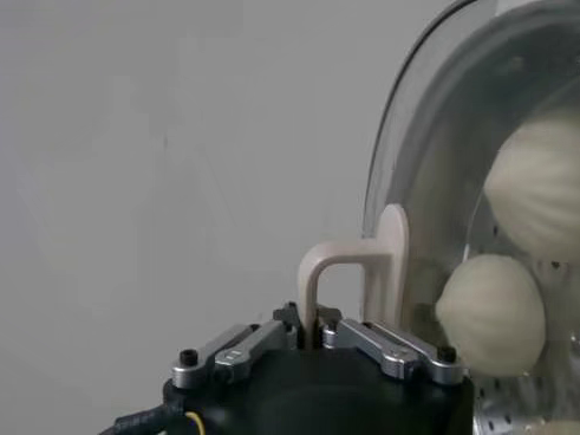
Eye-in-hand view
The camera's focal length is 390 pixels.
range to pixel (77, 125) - 0.50 metres.
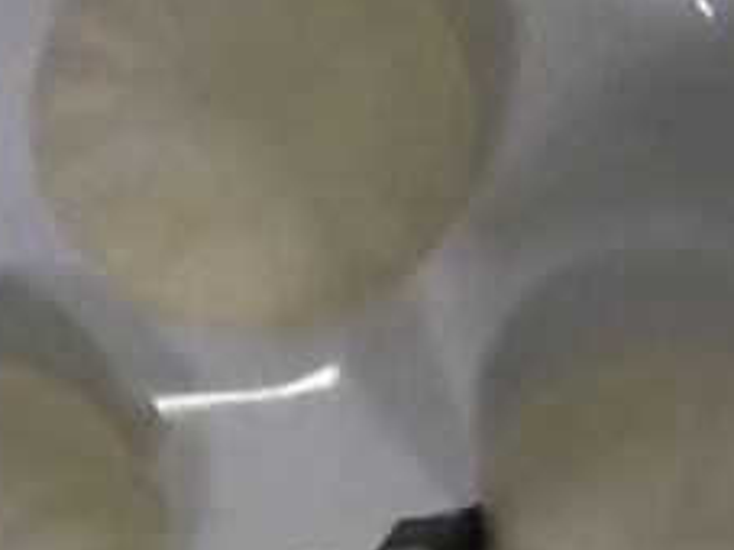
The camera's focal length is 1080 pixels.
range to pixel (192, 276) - 0.23 metres.
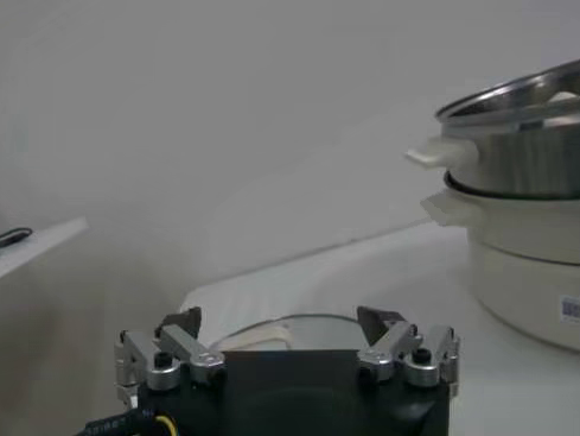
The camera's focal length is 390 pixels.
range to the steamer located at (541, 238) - 0.33 metres.
